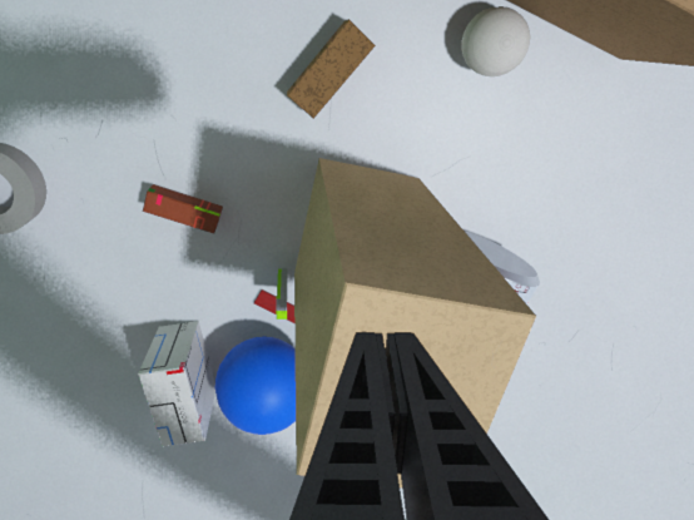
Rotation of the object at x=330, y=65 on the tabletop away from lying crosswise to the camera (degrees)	47°
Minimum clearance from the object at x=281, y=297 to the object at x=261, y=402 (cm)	3 centimeters
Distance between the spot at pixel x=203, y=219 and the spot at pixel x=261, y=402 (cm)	13 centimeters
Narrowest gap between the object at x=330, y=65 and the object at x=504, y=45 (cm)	5 centimeters
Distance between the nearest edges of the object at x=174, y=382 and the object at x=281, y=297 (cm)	7 centimeters
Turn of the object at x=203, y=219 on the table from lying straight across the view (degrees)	21°
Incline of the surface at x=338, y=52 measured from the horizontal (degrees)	0°
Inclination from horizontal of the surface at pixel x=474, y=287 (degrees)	90°
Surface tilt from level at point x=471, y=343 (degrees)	0°
